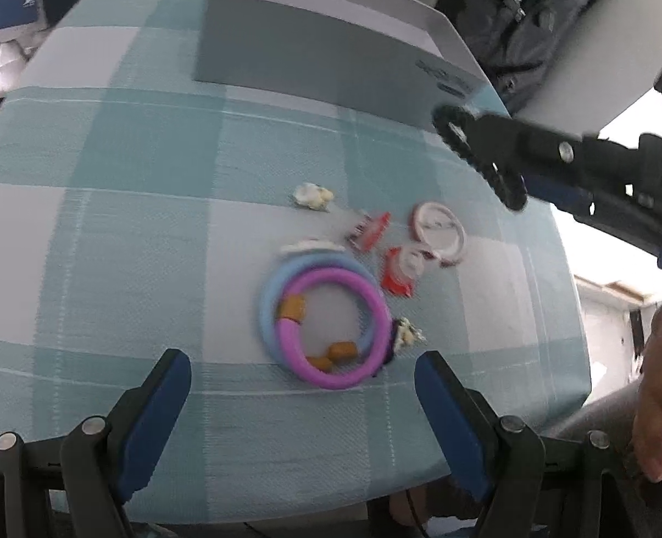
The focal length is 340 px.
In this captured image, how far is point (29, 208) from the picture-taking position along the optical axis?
0.357 feet

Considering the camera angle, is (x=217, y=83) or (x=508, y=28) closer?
(x=217, y=83)

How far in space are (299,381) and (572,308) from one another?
246 mm

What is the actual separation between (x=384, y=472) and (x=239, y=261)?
0.388ft

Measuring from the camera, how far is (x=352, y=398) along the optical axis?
144mm

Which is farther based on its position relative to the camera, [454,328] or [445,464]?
[454,328]

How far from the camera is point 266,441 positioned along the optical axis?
0.12 metres

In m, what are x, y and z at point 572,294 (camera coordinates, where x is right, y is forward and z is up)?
(0.215, 0.245, -0.022)

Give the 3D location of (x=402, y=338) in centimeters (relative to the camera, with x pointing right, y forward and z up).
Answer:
(3.5, 16.1, -3.4)

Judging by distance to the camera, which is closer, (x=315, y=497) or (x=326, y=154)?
(x=315, y=497)

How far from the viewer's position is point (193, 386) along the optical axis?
0.12 metres

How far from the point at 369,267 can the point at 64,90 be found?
8.17 inches

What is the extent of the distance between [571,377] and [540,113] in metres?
0.45

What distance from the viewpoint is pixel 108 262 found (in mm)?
120

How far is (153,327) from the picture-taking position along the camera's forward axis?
12.0 cm

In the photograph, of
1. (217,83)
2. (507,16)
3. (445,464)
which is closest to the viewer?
(445,464)

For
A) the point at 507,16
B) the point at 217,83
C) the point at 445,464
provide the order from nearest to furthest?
the point at 445,464
the point at 217,83
the point at 507,16

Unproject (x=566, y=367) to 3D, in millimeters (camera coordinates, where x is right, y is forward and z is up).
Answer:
(188, 212, -77)

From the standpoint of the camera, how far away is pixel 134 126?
5.71 inches

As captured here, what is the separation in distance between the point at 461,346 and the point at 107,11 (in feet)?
1.15

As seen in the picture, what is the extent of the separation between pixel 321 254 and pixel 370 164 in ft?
0.26

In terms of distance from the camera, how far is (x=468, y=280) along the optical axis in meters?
0.20

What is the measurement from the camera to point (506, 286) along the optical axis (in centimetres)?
21.2
